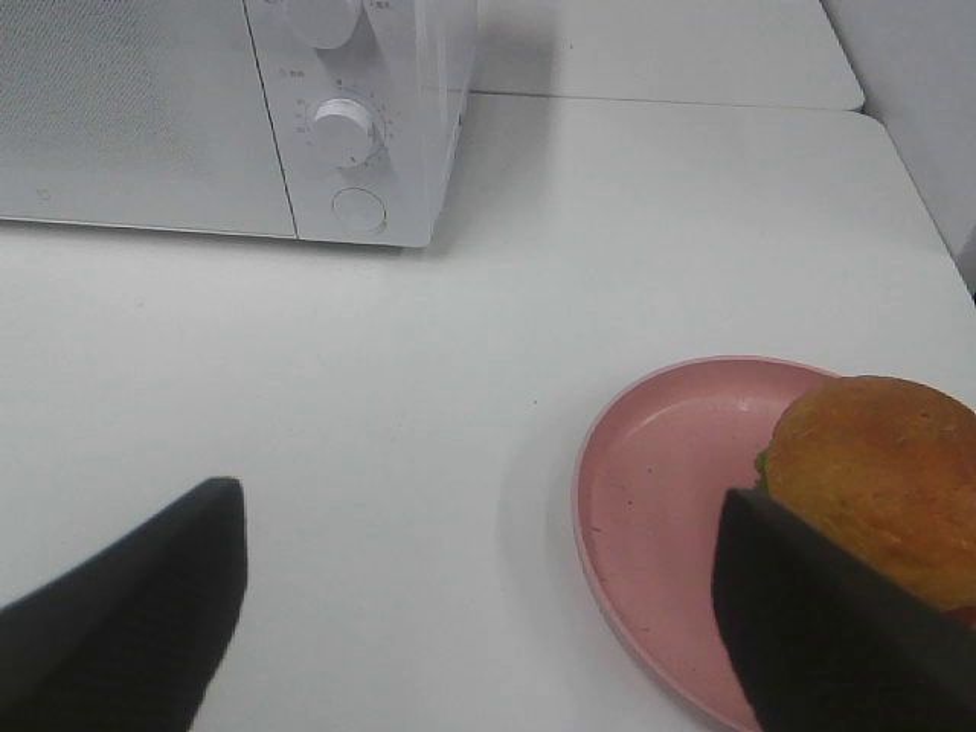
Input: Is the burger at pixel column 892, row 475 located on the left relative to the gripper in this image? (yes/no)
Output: No.
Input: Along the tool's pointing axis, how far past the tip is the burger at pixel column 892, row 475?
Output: 15.2 centimetres.
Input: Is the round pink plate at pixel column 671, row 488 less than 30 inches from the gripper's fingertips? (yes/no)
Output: Yes.
